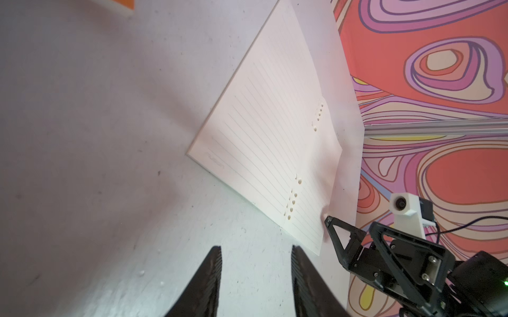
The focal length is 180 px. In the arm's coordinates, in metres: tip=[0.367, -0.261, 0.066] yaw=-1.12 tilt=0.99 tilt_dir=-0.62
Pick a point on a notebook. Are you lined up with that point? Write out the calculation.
Notebook: pixel (265, 143)
Where the gripper would land if lowered vertically: (200, 230)
Offset right in the picture ≈ 0.074 m
Offset up in the picture ≈ 0.057 m
Picture right, in the arm's axes = (cos(yaw), sin(yaw)) = (cos(-1.12), sin(-1.12)) = (0.436, -0.900)
Picture up, in the arm's axes = (-sin(yaw), cos(yaw)) = (0.900, 0.436)
Move = offset right * picture right + offset up * picture up = 0.074 * (0.436, -0.900) + 0.057 * (0.900, 0.436) = (0.084, -0.042) m
Goal = tip + move = (0.367, -0.261) + (0.084, -0.042) = (0.451, -0.303) m
Length of the move = sqrt(0.084^2 + (-0.042)^2) = 0.094 m
Lined up (within 0.02 m)? 0.094 >= 0.02, so no
